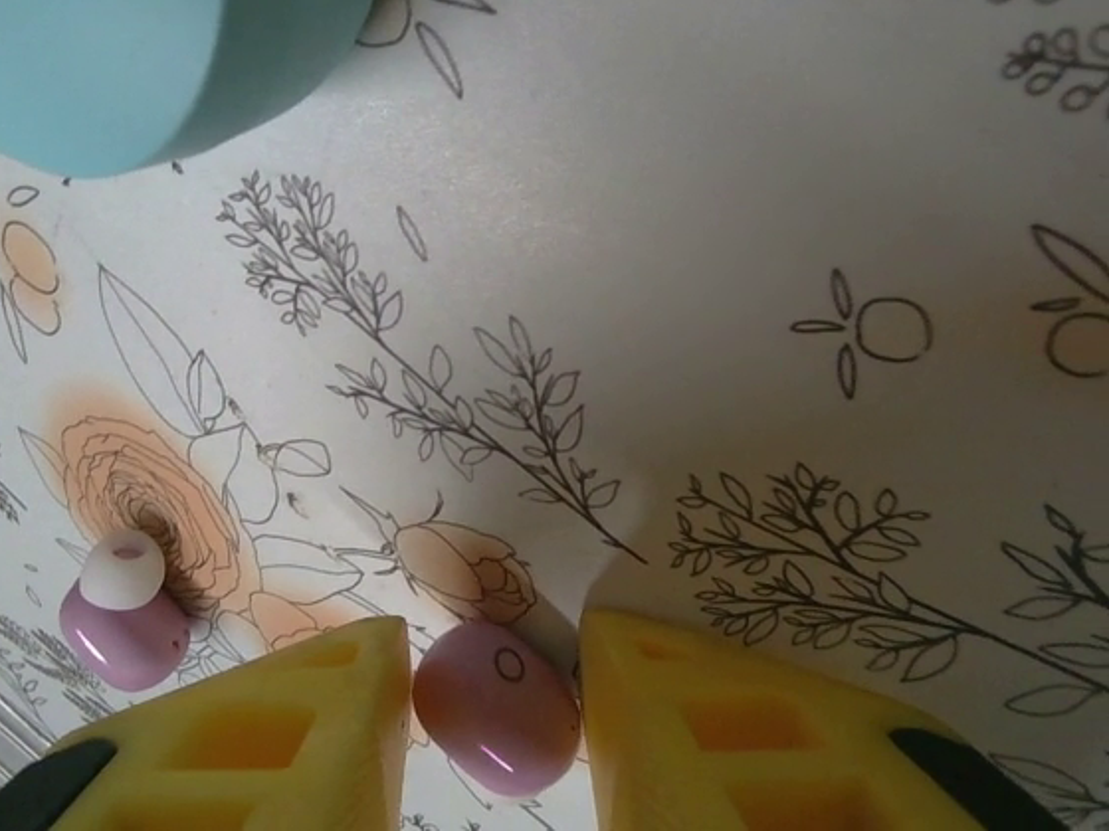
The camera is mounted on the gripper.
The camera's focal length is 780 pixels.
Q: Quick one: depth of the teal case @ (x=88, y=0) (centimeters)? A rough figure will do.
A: The teal case @ (x=88, y=0) sits about 5 cm away.
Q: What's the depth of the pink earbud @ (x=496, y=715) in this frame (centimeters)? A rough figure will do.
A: That's 9 cm.
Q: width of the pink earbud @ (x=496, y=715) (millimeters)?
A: That'd be about 22 mm.
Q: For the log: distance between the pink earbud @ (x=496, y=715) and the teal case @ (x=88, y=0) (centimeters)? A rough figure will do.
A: The distance is about 8 cm.
